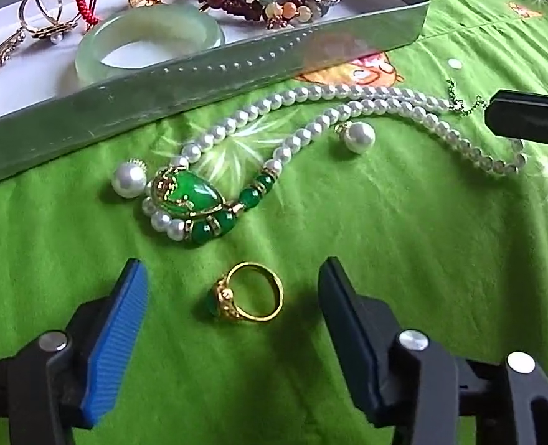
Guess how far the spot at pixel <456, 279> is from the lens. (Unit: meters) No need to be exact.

Roughly 0.14 metres.

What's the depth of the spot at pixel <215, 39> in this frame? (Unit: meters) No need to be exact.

About 0.17 metres.

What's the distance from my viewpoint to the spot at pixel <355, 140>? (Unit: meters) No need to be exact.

It's roughly 0.16 metres from the lens.

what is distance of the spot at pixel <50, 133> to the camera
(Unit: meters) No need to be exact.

About 0.13 metres from the camera.

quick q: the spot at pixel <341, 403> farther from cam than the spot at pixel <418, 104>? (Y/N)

N

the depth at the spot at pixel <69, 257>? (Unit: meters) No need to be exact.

It's 0.13 metres away.

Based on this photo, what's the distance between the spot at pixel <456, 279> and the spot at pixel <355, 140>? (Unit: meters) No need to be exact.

Somewhere around 0.07 metres.

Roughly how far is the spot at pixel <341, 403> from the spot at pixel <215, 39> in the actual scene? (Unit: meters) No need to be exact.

About 0.16 metres, straight-line.

